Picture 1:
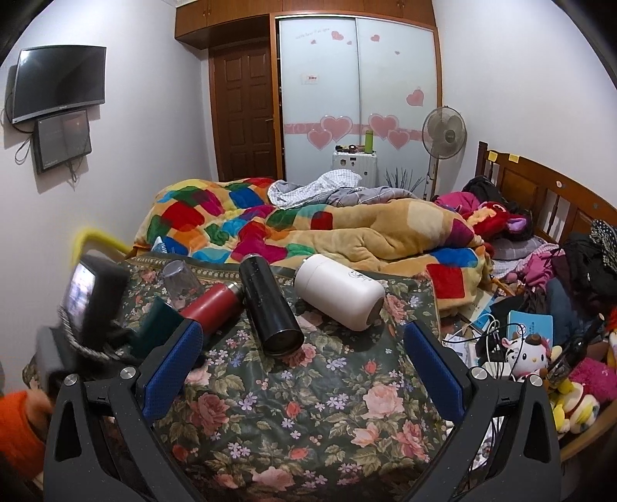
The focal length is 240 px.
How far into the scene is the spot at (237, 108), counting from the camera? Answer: It's 2.34 m away.
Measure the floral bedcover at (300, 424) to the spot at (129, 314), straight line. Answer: Estimated: 0.41 m.
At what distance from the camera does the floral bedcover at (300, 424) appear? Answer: Roughly 0.24 m from the viewpoint.
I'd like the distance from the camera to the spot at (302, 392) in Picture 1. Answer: 0.28 m.
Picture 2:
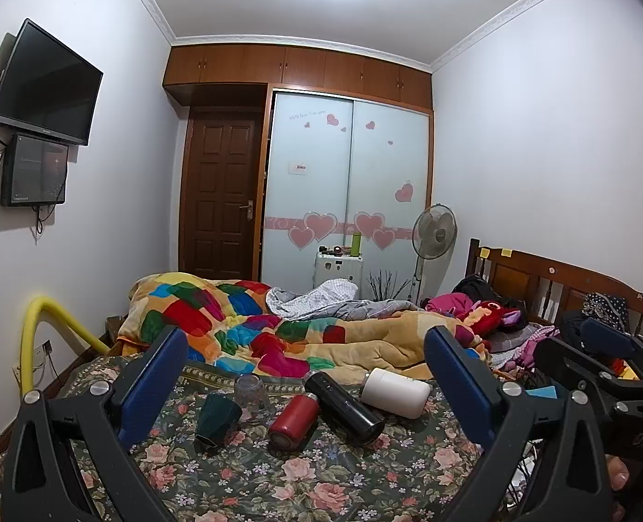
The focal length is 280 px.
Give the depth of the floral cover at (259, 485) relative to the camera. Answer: It's roughly 0.33 m from the lens.
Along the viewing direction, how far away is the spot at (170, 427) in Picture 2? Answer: About 0.43 m.
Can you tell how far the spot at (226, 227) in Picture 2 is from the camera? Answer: Depth: 2.83 m.
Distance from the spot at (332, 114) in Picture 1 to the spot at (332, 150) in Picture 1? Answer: Estimated: 0.34 m.
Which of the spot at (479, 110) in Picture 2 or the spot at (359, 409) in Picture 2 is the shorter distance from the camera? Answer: Should be the spot at (359, 409) in Picture 2.
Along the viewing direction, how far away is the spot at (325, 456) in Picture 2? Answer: The camera is 0.41 m from the spot at (325, 456) in Picture 2.
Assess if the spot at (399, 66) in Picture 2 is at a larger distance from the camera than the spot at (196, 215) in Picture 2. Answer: no
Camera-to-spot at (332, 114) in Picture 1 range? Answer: The camera is 1.84 m from the spot at (332, 114) in Picture 1.
